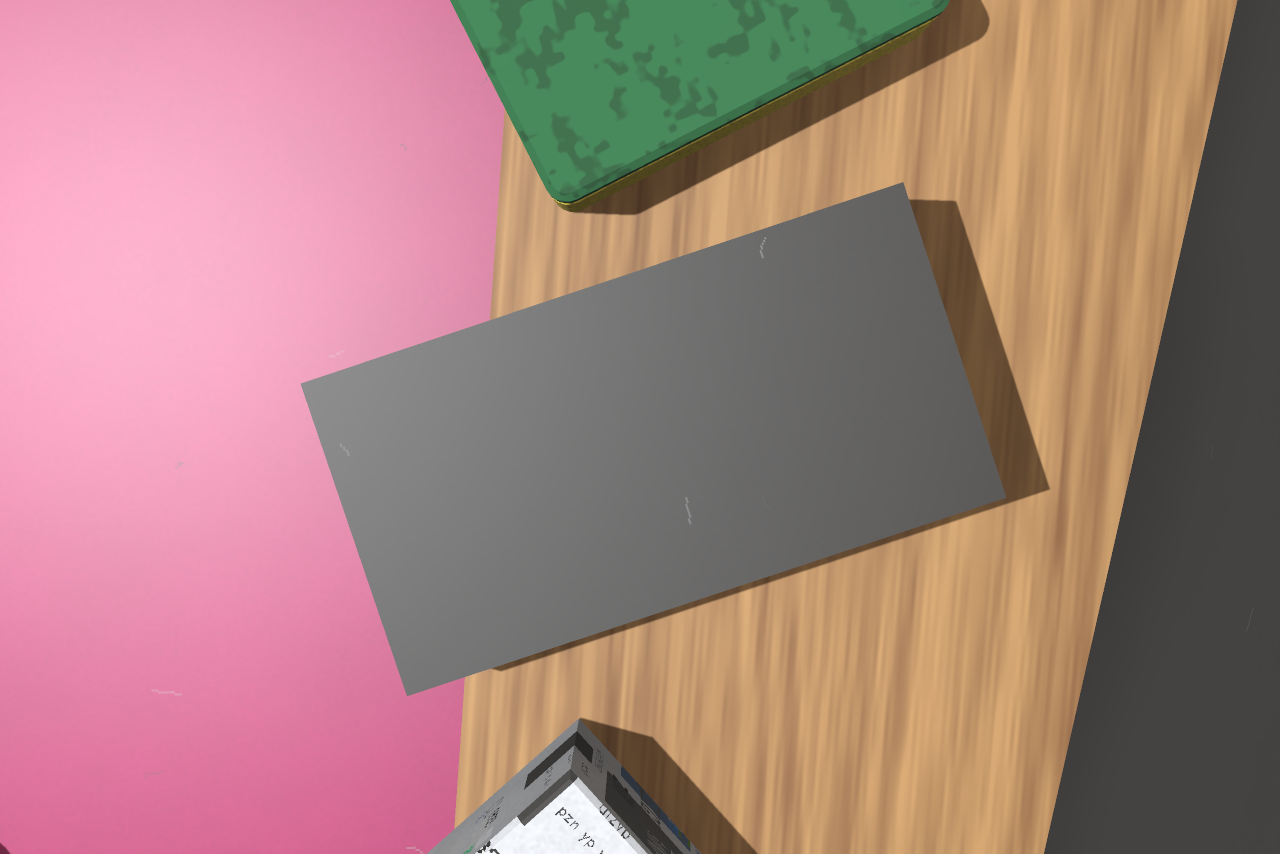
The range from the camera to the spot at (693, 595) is 28.0 centimeters.
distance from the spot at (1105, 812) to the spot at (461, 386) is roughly 10.0 centimeters
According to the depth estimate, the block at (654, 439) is 27.9 centimeters from the camera.
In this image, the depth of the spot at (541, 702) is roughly 31.7 centimeters.
